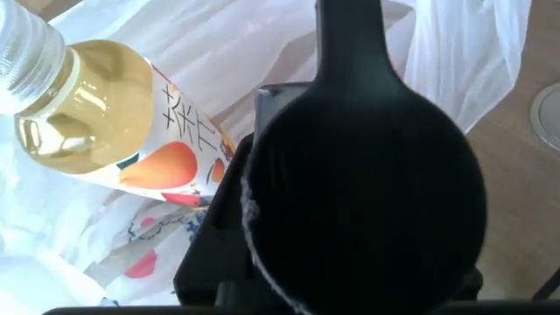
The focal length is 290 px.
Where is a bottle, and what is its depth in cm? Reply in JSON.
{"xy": [111, 127], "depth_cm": 11.8}
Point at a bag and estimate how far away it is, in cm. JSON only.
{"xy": [94, 235], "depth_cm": 24.2}
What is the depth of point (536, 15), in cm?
24.0
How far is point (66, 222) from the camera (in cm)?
23.6
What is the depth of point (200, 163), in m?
0.173
